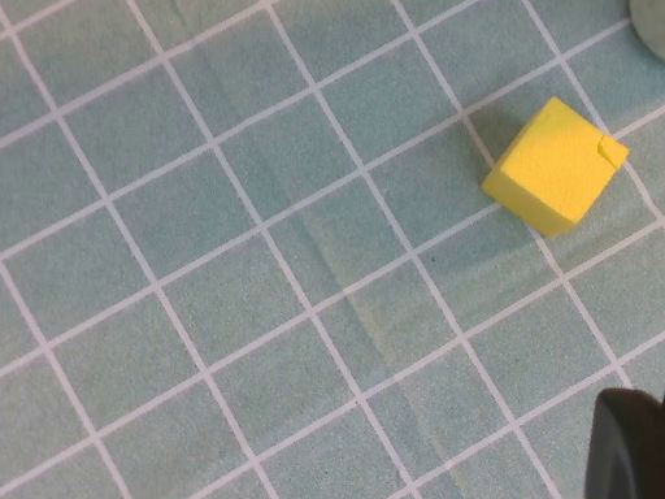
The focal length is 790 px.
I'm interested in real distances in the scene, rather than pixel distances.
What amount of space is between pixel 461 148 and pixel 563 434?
0.125 m

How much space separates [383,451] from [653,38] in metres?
0.198

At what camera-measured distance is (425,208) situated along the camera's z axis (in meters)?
0.329

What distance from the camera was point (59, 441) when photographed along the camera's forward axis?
1.038ft

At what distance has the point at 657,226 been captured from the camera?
0.330 m

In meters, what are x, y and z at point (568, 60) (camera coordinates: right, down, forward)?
(0.101, -0.081, 0.338)

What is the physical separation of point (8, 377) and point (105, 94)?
0.121 metres

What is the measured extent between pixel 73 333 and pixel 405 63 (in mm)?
177

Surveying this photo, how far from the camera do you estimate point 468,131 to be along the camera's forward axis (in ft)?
1.094

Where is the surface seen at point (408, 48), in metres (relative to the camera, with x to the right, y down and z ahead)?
(0.033, -0.086, 0.338)

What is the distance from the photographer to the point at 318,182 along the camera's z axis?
0.330 metres

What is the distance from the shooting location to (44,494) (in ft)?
1.029

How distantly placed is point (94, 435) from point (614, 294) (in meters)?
0.218

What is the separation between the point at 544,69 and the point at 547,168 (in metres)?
0.066

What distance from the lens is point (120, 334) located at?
322 millimetres

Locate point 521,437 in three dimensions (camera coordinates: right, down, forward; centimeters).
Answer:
(7.6, 7.6, 31.9)

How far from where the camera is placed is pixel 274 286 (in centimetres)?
32.4

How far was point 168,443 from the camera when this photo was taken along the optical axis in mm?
316
